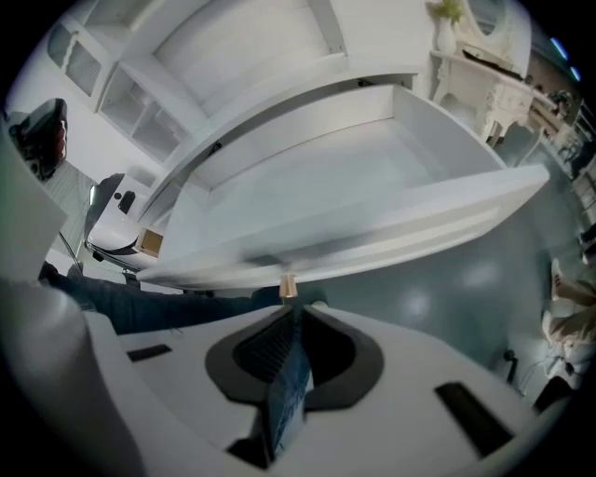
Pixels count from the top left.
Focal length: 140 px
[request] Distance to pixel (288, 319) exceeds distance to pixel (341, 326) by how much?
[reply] by 2.1 cm
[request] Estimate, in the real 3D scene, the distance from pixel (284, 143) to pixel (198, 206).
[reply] That's roughly 26.7 cm.
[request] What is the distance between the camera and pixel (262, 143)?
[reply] I'd say 27.2 cm.
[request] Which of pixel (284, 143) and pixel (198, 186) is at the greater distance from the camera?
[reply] Pixel (198, 186) is deeper.
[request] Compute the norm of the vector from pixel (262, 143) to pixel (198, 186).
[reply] About 21.0 cm, straight-line.
